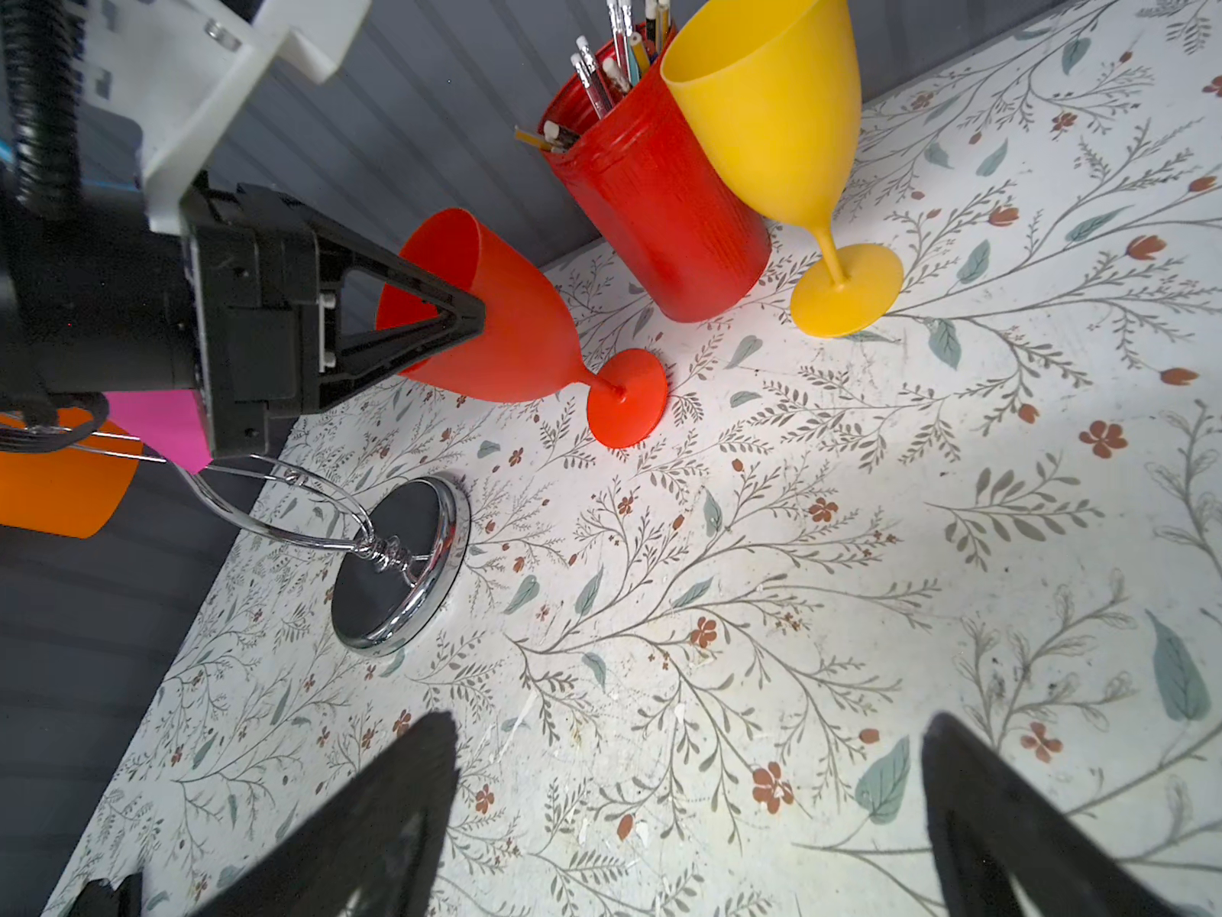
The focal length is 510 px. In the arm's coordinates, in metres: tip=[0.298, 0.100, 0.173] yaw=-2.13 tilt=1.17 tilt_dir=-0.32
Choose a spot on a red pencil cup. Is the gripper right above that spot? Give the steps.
Red pencil cup: pixel (664, 214)
Going straight down, the gripper lands at: (875, 801)
Error right in the image: about -0.047 m
Error up in the image: about 0.298 m
Image right, in the arm's axes = (cos(yaw), sin(yaw)) = (cos(-2.13), sin(-2.13)) = (-0.531, -0.848)
Image up, in the arm's axes = (-sin(yaw), cos(yaw)) = (0.848, -0.531)
Move = error right * image right + error up * image up = -0.047 * (-0.531, -0.848) + 0.298 * (0.848, -0.531) = (0.278, -0.118) m
New position = tip + move = (0.298, 0.100) + (0.278, -0.118) = (0.576, -0.018) m
Length of the move = sqrt(0.278^2 + (-0.118)^2) = 0.302 m
Lined up (within 0.02 m)? 0.302 >= 0.02, so no
